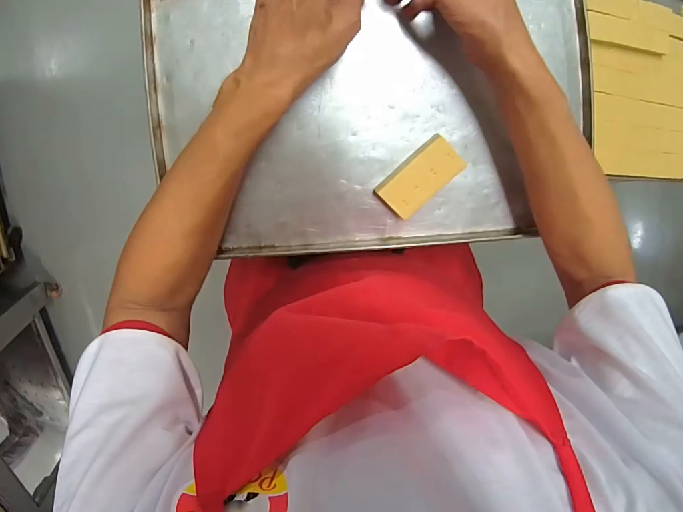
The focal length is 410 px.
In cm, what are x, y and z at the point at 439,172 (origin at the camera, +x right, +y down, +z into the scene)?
(9.0, -7.5, 36.2)

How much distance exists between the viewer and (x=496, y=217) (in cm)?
39.9

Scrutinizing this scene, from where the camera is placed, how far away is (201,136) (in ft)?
0.95

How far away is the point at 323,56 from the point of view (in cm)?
26.3

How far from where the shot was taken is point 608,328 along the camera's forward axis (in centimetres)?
27.3

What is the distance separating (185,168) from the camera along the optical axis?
29.4 centimetres

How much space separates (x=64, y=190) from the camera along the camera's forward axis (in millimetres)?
1307

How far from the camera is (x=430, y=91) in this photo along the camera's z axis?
35.3 cm

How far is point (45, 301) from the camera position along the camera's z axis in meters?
1.38

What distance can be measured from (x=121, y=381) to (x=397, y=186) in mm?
278

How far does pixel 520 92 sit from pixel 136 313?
34.5 cm

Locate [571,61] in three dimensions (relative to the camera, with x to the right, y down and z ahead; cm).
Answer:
(24.1, -19.6, 34.1)

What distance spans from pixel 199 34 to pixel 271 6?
0.12 metres

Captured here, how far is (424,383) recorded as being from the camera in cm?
27.5

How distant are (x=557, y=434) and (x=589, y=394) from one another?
5.2 cm

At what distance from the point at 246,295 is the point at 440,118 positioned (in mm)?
326

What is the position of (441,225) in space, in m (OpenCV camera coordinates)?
(0.100, -0.029, 0.403)
